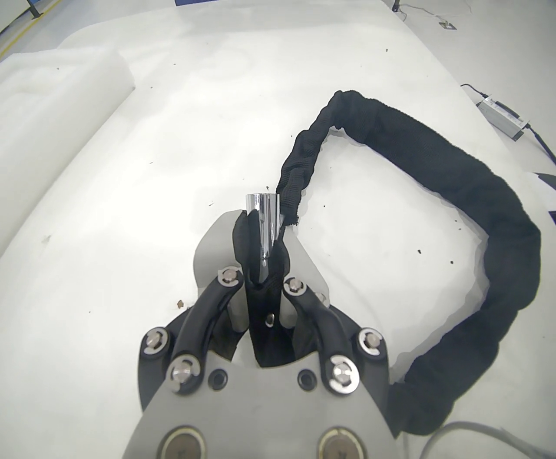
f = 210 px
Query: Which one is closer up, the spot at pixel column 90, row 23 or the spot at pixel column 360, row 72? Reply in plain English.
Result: Of the two, the spot at pixel column 90, row 23 and the spot at pixel column 360, row 72, the one nearest the camera is the spot at pixel column 360, row 72.
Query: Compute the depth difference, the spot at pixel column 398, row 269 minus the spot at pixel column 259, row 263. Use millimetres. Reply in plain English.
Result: Along the optical axis, the spot at pixel column 398, row 269 is offset behind the spot at pixel column 259, row 263 by 22 millimetres.
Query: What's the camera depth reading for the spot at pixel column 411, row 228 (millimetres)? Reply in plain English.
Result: The spot at pixel column 411, row 228 appears at a camera distance of 146 millimetres.
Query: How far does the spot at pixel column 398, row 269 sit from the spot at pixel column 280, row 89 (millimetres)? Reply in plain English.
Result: Measured in 3D, the distance from the spot at pixel column 280, row 89 to the spot at pixel column 398, row 269 is 216 millimetres.
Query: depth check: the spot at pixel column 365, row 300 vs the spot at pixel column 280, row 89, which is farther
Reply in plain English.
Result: As for the spot at pixel column 365, row 300 and the spot at pixel column 280, row 89, the farther away is the spot at pixel column 280, row 89.
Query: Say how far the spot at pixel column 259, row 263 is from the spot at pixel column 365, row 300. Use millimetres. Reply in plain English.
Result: As the crow flies, the spot at pixel column 259, row 263 to the spot at pixel column 365, row 300 is 72 millimetres.
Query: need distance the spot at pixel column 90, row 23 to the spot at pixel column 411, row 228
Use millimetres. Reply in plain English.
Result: The Euclidean distance from the spot at pixel column 90, row 23 to the spot at pixel column 411, row 228 measures 659 millimetres.
